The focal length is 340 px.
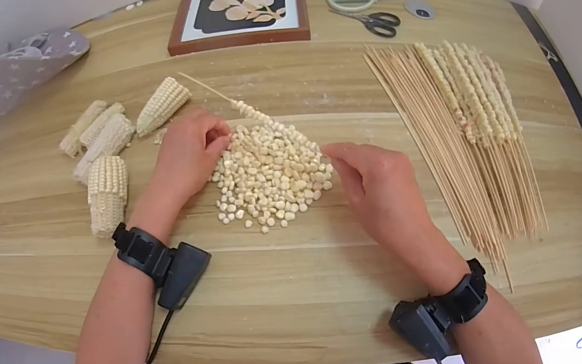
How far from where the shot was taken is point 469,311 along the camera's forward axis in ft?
0.824

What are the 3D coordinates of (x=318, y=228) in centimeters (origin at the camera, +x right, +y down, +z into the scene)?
(2.9, 5.0, 36.0)

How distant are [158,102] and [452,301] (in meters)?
0.405

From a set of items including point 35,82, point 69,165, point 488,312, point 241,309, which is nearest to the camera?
point 488,312

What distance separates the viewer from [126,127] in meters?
0.407

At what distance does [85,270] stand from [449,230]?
0.441m

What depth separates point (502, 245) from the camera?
33.6 centimetres

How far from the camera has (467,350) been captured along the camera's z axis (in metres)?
0.267

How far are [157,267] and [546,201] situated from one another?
0.487 meters

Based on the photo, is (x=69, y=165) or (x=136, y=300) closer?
(x=136, y=300)

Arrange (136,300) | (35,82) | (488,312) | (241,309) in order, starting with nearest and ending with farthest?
1. (488,312)
2. (136,300)
3. (241,309)
4. (35,82)

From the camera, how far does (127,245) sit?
0.964 feet

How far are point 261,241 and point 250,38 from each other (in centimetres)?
31.8

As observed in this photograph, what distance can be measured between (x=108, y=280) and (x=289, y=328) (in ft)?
0.621

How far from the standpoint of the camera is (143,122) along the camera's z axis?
0.405 metres

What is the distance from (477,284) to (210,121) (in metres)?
0.319

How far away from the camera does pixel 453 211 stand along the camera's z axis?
358 mm

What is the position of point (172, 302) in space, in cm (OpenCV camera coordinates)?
(-12.0, 12.0, 30.8)

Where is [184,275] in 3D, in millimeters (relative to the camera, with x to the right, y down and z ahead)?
(-106, 92, 314)

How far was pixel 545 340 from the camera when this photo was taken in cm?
88.8

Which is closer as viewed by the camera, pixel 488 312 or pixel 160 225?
pixel 488 312

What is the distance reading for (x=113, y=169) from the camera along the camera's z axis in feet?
1.195
